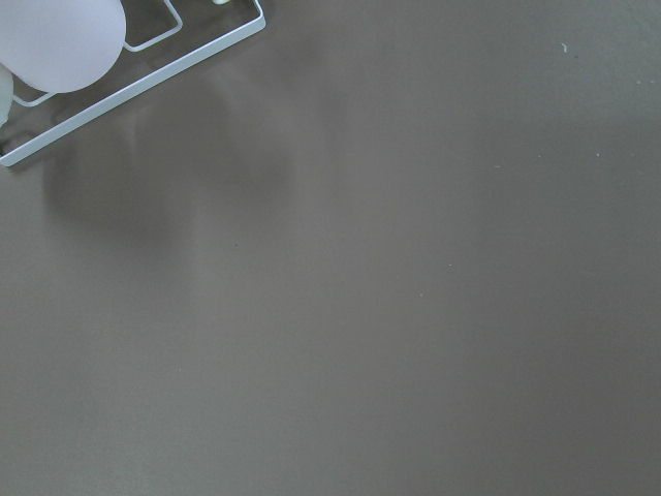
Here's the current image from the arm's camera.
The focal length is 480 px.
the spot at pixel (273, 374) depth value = 13.7 inches
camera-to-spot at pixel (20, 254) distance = 14.1 inches
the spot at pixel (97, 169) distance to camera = 14.2 inches
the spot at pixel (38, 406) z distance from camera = 13.7 inches
